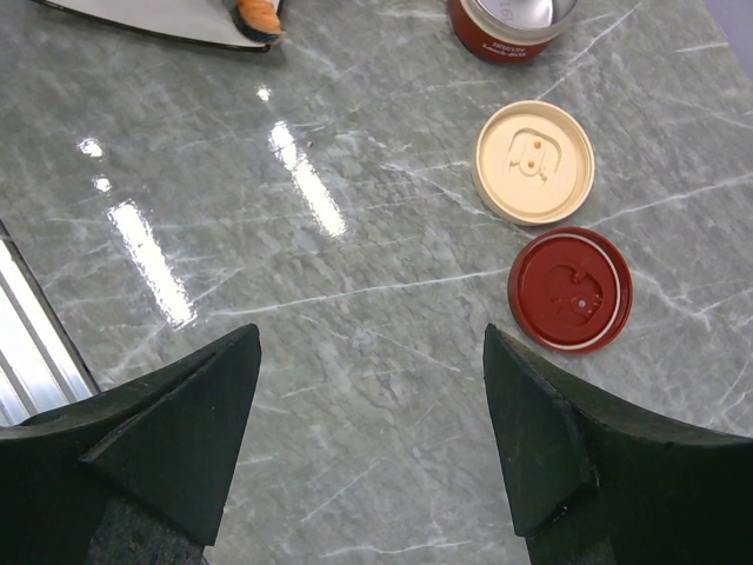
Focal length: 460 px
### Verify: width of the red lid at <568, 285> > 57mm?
Yes.

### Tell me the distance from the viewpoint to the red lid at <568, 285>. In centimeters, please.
43.7cm.

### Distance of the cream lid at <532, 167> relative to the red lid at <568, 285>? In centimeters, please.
11.7cm.

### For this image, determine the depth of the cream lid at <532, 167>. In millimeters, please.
442mm.

